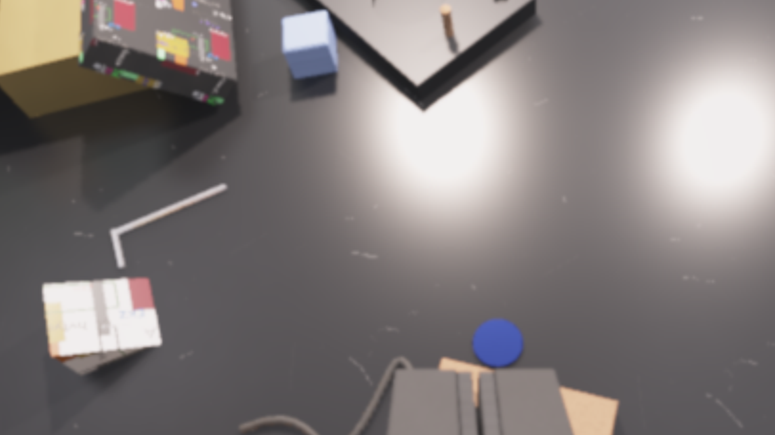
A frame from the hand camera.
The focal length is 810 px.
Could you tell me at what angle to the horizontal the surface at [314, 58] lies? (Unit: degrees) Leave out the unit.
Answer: 90
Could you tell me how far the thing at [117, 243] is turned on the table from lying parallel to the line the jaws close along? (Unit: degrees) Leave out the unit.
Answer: 22
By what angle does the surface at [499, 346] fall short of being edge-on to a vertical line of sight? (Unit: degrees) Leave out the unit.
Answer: 90
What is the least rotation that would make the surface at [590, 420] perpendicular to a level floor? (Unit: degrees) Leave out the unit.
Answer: 90
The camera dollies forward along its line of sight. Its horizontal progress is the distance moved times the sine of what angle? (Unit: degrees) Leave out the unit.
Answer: 31
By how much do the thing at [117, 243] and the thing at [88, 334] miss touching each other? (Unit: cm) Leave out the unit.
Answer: 1.2
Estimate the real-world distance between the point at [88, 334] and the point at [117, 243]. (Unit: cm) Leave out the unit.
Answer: 6.2
